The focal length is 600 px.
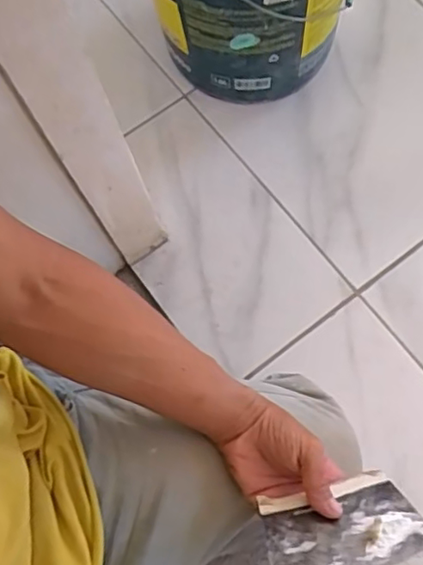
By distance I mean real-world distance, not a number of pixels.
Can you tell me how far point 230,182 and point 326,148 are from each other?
159 mm

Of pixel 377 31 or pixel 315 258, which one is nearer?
pixel 315 258

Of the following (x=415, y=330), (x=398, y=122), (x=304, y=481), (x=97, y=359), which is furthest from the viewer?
(x=398, y=122)

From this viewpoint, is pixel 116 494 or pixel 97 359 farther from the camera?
pixel 116 494

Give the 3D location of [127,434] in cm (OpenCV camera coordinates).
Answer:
(-7.4, 13.6, 55.1)

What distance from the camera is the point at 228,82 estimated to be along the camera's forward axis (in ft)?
2.807

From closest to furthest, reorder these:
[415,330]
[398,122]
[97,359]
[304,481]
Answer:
1. [97,359]
2. [304,481]
3. [415,330]
4. [398,122]

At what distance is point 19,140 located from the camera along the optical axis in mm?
510

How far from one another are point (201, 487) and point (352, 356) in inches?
12.73

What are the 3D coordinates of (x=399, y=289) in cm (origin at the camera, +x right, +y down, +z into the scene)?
(25.7, 0.9, 80.7)

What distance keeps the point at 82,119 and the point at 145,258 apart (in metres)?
0.351

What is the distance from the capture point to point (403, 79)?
0.911 meters

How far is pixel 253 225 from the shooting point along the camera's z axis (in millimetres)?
832

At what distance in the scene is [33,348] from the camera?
0.442 metres

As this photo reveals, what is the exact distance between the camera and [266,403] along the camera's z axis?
0.568 m

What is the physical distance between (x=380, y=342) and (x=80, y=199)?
0.428 meters

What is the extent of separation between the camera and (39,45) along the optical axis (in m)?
0.439

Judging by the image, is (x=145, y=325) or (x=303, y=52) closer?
(x=145, y=325)

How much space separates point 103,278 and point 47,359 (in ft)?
0.241

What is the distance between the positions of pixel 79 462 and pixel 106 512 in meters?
0.061

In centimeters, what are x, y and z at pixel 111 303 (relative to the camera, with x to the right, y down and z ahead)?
(-7.2, 1.5, 44.5)

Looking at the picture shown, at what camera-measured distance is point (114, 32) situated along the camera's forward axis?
99.9cm

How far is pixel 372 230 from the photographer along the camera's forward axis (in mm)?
841
